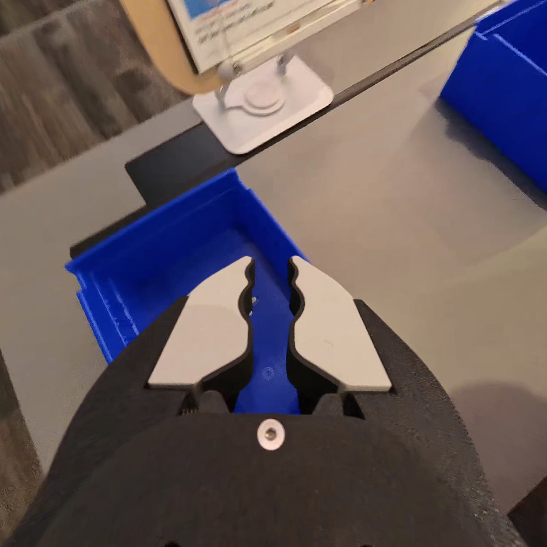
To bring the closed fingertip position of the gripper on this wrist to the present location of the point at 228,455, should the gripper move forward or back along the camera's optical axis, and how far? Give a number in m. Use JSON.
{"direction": "back", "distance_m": 0.098}

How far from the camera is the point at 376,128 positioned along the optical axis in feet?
1.32

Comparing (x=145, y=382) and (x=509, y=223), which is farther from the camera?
(x=509, y=223)

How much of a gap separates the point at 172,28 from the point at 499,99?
0.45 m

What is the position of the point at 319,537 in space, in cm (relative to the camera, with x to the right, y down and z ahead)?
(0.7, 4.3, 3.7)

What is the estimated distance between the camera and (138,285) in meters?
0.33

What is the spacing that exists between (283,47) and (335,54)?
269 millimetres

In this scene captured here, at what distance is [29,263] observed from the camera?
35.1cm

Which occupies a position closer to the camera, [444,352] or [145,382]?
[145,382]

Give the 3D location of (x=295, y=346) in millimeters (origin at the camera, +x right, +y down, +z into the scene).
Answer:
(7, 23, 74)

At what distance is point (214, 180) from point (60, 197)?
0.31 metres

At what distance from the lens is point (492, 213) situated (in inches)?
14.02

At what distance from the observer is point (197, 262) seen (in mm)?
344

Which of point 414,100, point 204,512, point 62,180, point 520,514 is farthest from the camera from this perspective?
point 414,100

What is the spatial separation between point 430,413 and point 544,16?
2.335 feet

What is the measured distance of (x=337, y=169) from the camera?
384 mm

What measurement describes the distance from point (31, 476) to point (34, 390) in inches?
42.29

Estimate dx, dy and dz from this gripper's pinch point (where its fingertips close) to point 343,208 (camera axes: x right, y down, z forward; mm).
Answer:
(112, -95, 221)

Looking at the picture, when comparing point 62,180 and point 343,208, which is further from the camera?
point 62,180

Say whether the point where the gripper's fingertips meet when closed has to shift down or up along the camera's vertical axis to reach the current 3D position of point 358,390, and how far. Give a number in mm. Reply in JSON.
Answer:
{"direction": "down", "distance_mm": 40}

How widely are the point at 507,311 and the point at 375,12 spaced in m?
0.63

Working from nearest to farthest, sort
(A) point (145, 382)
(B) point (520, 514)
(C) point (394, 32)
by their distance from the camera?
(A) point (145, 382) < (B) point (520, 514) < (C) point (394, 32)

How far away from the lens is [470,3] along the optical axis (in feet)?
1.58

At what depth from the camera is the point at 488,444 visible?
10.96 inches

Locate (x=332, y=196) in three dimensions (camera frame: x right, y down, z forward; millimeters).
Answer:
(95, -125, 371)

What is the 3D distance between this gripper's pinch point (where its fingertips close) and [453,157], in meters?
0.43

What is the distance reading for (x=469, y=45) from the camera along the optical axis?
33.9 centimetres
